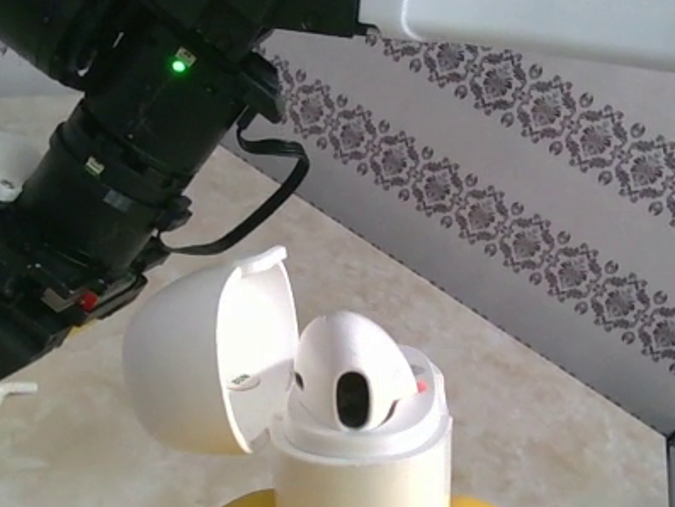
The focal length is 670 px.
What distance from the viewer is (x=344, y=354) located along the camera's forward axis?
70 millimetres

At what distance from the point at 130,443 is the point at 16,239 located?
0.459ft

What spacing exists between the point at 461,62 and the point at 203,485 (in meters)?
0.537

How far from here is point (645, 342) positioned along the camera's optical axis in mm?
712

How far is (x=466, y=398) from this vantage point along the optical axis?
0.552 m

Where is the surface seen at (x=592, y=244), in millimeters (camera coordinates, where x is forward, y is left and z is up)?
(713, -275, 10)

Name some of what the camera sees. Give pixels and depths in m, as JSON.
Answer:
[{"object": "case", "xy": [354, 504], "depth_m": 0.068}]

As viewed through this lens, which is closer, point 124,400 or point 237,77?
point 237,77

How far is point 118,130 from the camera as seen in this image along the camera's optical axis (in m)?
0.271

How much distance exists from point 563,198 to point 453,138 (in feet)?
0.450

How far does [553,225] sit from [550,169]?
0.061 metres

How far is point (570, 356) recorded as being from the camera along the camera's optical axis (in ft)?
2.456

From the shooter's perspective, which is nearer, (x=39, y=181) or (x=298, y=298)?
(x=39, y=181)

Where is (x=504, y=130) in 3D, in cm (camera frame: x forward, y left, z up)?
(72.5, -18.0, 13.2)

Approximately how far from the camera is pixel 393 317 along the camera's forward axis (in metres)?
0.615

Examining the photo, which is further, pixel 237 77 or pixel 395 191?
pixel 395 191

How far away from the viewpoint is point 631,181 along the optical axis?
0.683 m

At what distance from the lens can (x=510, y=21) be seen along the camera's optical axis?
247 millimetres
